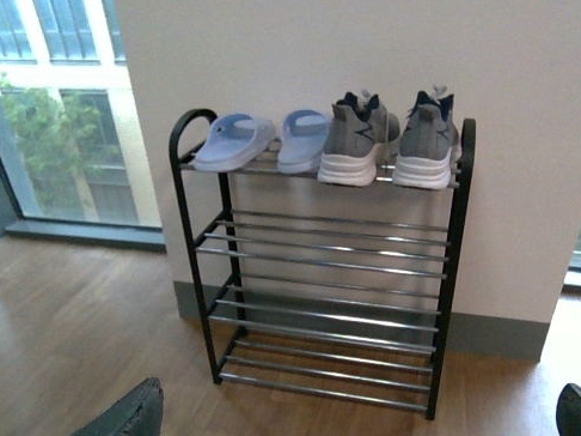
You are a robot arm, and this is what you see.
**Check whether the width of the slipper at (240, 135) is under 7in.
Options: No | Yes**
Yes

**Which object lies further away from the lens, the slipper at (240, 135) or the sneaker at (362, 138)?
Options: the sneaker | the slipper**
the slipper

